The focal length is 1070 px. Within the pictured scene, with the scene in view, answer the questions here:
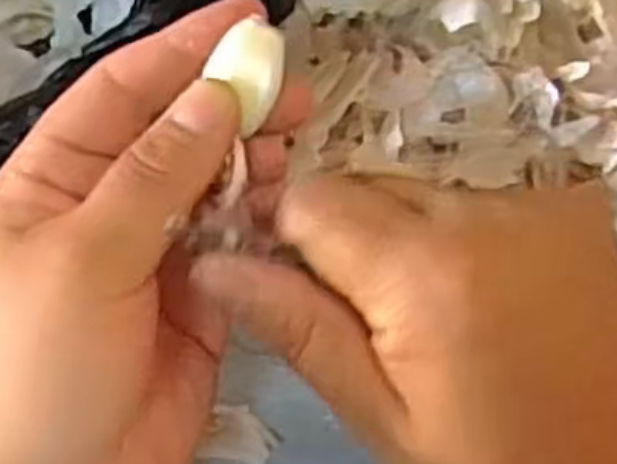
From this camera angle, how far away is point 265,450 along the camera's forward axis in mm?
323

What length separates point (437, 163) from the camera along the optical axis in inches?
14.19

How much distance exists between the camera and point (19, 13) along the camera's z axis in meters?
0.364

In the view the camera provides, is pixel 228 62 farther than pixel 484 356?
Yes

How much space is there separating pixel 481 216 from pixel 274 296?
47 mm

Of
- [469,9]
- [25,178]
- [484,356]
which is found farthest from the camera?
[469,9]

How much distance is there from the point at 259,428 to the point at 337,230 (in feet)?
0.381

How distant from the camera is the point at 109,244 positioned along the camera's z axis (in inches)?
8.87

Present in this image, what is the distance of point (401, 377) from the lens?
23.0 centimetres

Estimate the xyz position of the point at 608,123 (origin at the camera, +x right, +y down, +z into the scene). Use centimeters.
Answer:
(9.6, -3.5, 34.9)

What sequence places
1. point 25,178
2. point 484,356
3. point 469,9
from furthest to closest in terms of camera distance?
point 469,9, point 25,178, point 484,356

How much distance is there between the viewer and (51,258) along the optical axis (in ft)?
0.738

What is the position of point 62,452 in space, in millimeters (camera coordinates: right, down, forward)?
(-53, 47, 229)

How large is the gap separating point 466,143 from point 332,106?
4.6cm

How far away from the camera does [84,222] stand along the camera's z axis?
8.97 inches

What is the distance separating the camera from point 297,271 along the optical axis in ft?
0.765

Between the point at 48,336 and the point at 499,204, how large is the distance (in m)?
0.101

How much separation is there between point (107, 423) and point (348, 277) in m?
0.062

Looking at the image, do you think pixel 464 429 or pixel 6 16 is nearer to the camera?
pixel 464 429

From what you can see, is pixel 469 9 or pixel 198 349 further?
pixel 469 9

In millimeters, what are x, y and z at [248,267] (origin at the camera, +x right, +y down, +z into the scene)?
(-13, 8, 231)

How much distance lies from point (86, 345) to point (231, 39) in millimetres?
80

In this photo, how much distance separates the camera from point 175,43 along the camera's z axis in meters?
0.255
